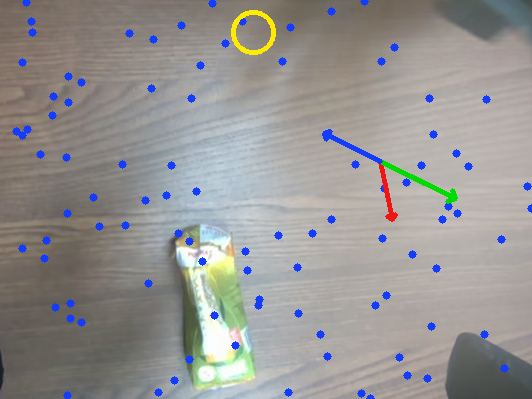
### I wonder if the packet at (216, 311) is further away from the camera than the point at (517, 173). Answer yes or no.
No.

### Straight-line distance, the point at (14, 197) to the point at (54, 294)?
9.5 centimetres.

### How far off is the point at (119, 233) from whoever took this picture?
38.1 centimetres.

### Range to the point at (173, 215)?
39.4 centimetres.

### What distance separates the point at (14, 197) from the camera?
35.9 centimetres.

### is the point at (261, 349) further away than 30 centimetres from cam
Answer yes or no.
Yes.

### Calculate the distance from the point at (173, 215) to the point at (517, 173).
37.1 centimetres.

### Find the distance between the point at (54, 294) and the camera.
36.4 centimetres.

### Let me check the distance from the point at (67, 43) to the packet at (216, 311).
28.0 centimetres.

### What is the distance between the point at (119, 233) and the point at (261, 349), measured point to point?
17.6 centimetres.

